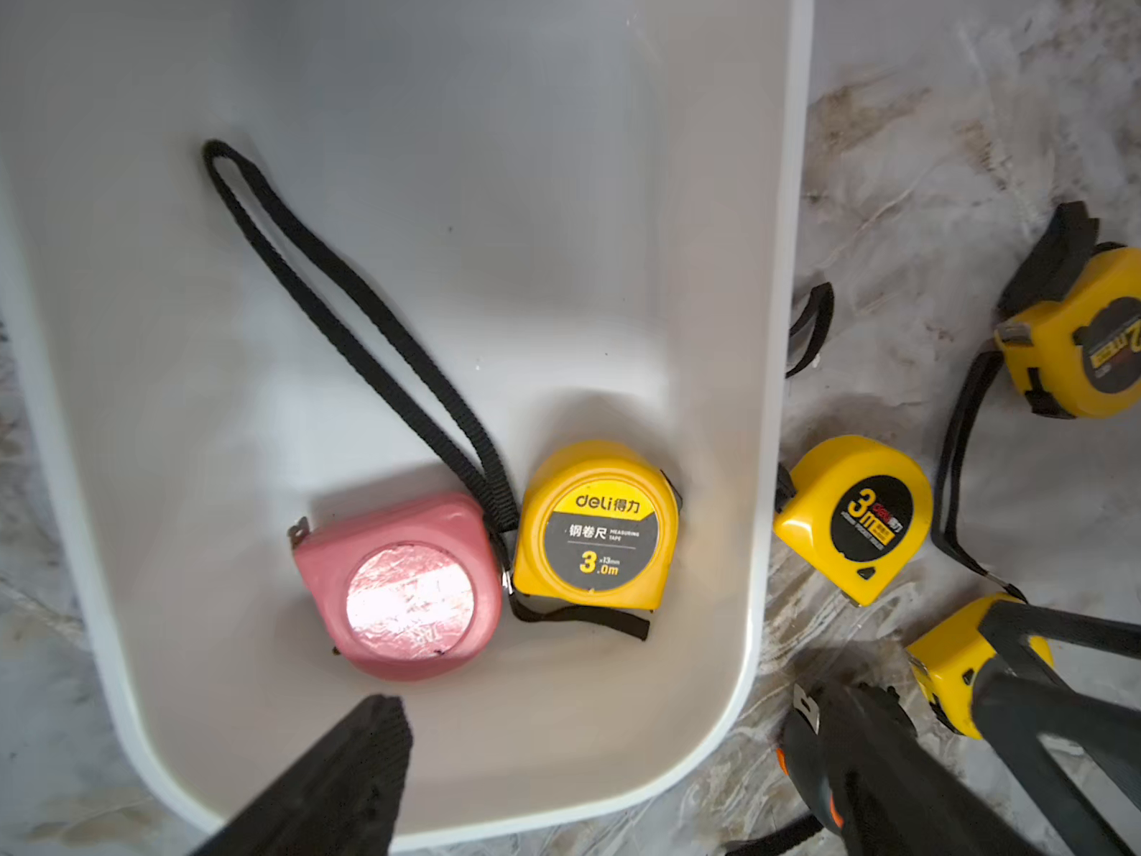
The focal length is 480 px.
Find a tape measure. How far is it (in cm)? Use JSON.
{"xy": [854, 498], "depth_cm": 18.6}
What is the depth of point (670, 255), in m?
0.177
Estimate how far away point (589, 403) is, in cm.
18.3
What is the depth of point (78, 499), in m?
0.101
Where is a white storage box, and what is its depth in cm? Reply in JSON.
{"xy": [538, 157], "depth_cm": 16.1}
